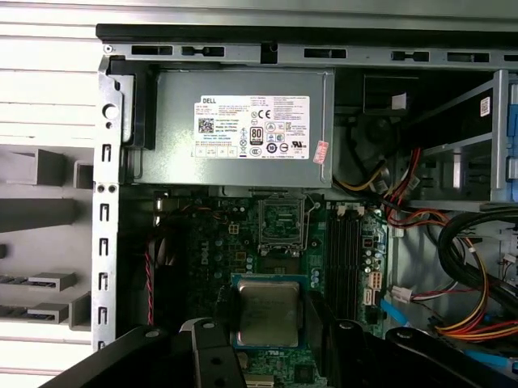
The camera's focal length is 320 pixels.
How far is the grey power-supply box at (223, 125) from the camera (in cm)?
21.8
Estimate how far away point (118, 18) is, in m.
0.38
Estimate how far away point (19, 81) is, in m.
0.38
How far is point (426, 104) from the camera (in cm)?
29.5
